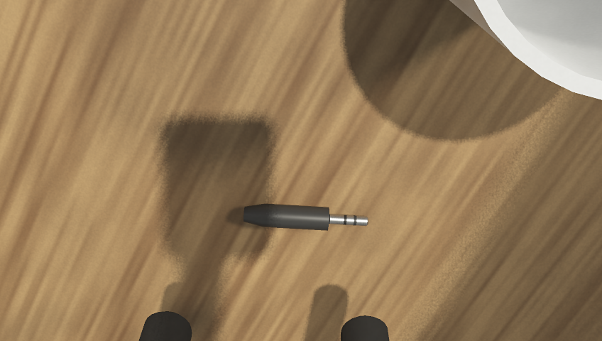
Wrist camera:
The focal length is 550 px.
Find out if the plug at [298, 217] is farther than 46cm from the camera
No

How far from the camera would you say point [353, 175] is, in cm? Use a full sentence.
As far as I can tell, point [353, 175] is 19.3cm from the camera.

Is point [126, 35] farther from the camera than point [255, 289]?
No

Point [312, 104] is how far from the camera, in cm? Use a full sentence.
From the viewpoint of this photo, point [312, 104] is 18.5cm away.

how far away is point [387, 169] from the camera in this shot
(Unit: cm) Use a full sentence.
The estimated depth of point [387, 169] from the camera is 19.3cm.

